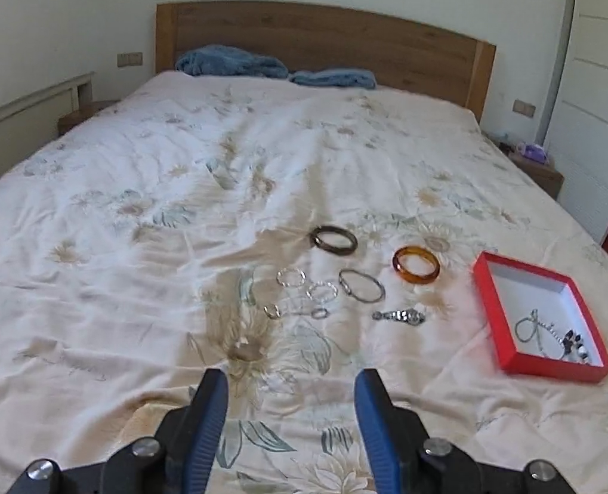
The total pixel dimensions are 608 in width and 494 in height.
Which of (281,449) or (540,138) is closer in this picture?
(281,449)

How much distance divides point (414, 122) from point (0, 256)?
57.53 inches

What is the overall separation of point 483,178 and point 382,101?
2.210ft

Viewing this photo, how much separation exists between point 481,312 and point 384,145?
70.9 centimetres

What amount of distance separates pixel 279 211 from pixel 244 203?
3.53 inches

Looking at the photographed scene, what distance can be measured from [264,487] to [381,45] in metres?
1.993

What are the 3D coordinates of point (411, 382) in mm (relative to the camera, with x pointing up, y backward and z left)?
(-146, -370, -119)

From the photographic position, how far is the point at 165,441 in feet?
0.251

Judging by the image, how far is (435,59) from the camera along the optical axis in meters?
1.739

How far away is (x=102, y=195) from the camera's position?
0.645 m

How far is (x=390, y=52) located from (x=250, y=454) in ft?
6.461

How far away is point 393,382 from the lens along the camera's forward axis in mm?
365

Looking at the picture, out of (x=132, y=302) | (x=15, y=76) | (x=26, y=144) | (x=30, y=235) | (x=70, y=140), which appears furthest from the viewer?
(x=26, y=144)

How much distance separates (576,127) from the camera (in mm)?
1589

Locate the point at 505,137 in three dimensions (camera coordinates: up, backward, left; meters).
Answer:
(0.722, -2.016, -1.275)

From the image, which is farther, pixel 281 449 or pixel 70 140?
pixel 70 140

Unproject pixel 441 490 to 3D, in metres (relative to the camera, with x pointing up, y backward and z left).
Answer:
(-0.050, -0.060, -0.029)

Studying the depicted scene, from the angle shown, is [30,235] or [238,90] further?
[238,90]

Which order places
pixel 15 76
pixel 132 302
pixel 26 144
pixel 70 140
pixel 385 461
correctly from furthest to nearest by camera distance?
pixel 26 144, pixel 15 76, pixel 70 140, pixel 132 302, pixel 385 461

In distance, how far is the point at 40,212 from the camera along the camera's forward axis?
1.883 feet

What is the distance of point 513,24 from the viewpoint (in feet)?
5.266

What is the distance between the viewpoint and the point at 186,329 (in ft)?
1.201

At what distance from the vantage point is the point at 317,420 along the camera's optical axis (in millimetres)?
321
